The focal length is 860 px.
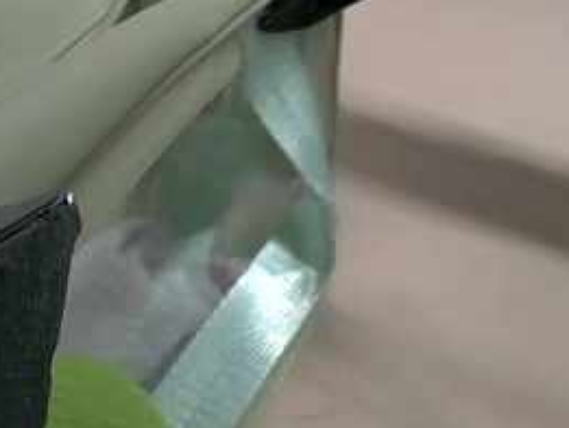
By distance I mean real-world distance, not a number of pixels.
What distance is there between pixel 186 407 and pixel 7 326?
208mm

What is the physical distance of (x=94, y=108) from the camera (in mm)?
194

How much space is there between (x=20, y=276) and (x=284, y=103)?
0.198 metres

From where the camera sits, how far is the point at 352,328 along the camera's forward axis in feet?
1.121

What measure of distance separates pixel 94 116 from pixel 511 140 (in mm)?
311

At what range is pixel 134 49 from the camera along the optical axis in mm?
205

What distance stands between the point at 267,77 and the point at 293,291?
9.0 centimetres

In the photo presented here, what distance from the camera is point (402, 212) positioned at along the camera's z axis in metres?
0.402

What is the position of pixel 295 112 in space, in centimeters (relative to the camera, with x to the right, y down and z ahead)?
(0.4, -3.4, 28.3)

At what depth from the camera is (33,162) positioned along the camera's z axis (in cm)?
18.5

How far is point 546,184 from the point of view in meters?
0.427

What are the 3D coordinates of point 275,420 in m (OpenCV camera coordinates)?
(-0.003, 0.072, 0.306)

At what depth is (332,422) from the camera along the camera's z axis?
0.307 metres

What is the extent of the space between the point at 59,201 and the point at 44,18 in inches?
5.39

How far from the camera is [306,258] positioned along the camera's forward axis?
0.324 m

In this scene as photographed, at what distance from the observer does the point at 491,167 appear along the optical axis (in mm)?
436

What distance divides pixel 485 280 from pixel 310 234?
0.094 metres

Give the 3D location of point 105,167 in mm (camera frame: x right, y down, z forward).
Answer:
(-41, -11, 200)
